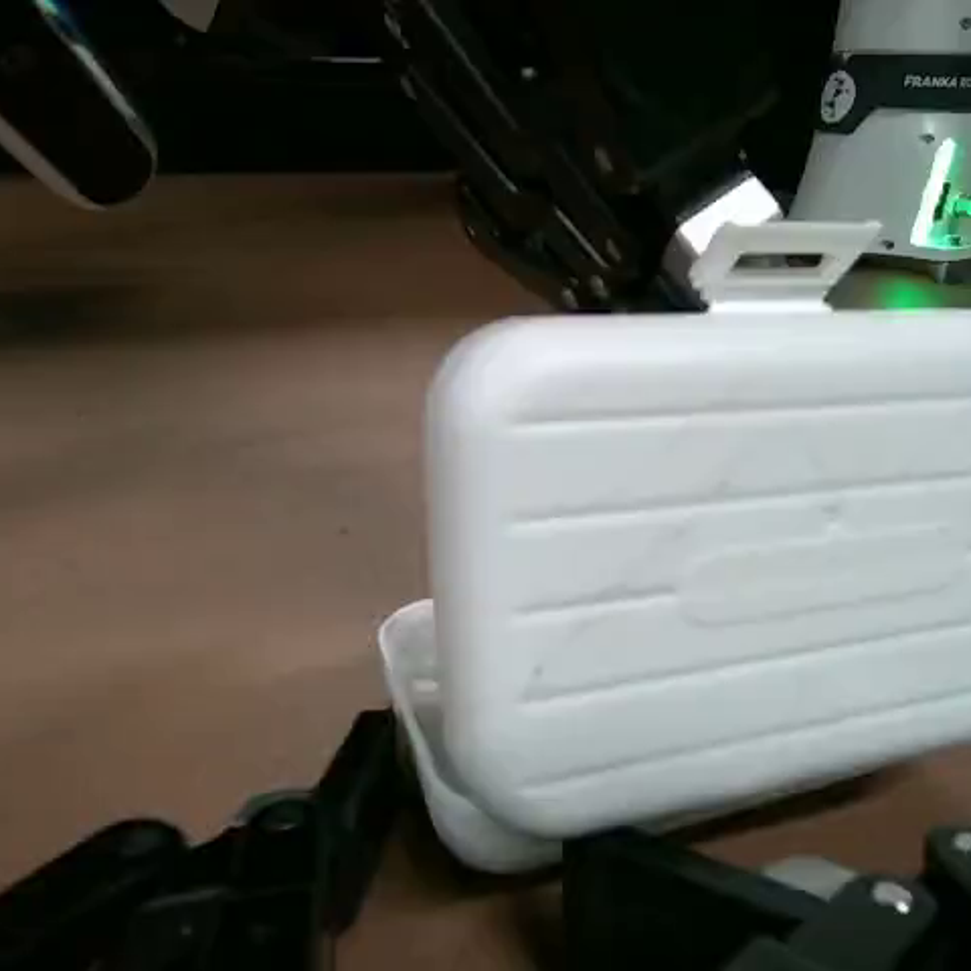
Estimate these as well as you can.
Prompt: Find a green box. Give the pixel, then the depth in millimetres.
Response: This photo doesn't show any green box.

